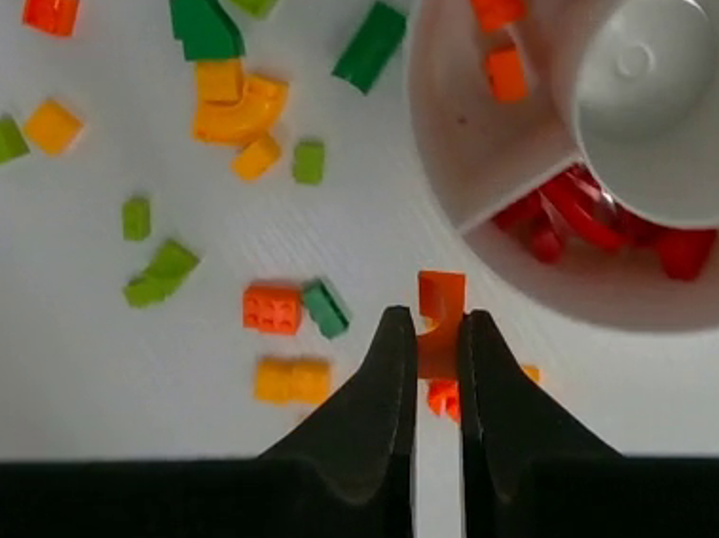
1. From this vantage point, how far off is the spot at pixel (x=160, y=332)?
35.2 centimetres
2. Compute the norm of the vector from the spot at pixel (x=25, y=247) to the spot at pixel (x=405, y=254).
16.7 centimetres
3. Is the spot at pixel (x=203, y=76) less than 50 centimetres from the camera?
yes
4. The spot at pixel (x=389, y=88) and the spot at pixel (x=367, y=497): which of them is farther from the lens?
the spot at pixel (x=389, y=88)
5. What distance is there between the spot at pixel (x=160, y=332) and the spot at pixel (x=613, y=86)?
22.4 centimetres
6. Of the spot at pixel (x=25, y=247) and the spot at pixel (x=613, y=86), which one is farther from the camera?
the spot at pixel (x=25, y=247)
